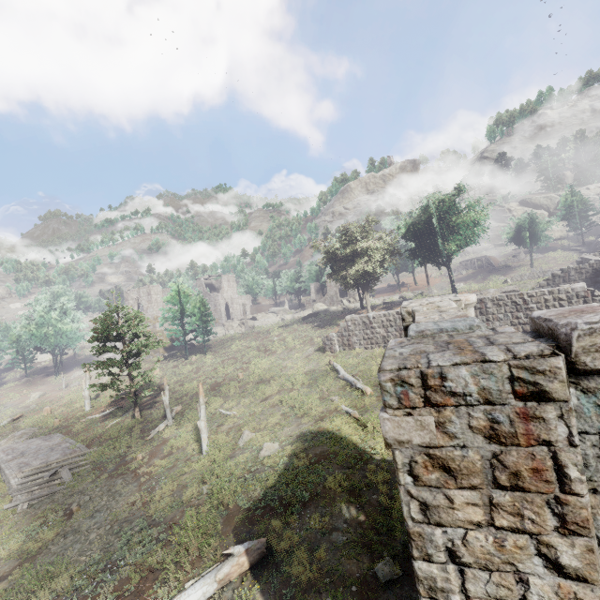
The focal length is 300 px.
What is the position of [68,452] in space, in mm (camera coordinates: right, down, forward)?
(-16092, 10609, 20891)

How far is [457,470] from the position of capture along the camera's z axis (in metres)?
2.39

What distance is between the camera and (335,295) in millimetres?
57625

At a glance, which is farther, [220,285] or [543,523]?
[220,285]

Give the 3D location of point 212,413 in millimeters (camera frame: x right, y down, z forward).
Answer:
(-6109, 7938, 20906)

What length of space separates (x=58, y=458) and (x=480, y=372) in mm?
26225

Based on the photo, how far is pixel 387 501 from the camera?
9172 millimetres

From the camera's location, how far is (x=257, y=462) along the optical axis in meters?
12.9

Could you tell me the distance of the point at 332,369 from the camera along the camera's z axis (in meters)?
22.6

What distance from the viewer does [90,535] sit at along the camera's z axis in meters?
11.9

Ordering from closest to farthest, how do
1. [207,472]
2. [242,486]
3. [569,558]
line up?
[569,558]
[242,486]
[207,472]

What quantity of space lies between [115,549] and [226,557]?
15.8 feet

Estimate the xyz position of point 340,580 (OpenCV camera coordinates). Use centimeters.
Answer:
(99, 684, 730)

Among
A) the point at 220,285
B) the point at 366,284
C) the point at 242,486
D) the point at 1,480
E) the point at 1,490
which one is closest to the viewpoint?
the point at 242,486

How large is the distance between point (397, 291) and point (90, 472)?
5867cm

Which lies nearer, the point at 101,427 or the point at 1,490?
the point at 1,490

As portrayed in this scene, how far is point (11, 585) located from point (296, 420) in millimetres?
12047

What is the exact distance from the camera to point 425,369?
95.2 inches

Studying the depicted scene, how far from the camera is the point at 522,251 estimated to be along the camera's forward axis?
5609cm

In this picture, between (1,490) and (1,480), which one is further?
(1,480)

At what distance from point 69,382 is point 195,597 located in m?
49.1

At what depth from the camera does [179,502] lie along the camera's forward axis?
11508mm

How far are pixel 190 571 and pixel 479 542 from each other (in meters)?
9.28
